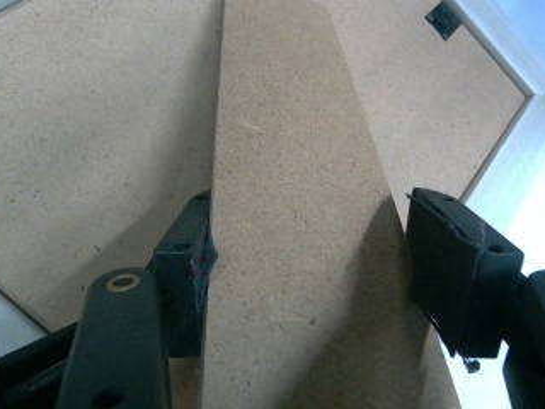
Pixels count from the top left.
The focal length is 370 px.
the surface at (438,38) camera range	191 millimeters
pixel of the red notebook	No red notebook in view
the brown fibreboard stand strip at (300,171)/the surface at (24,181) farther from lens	The surface at (24,181)
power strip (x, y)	No power strip visible
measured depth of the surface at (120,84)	121 millimeters
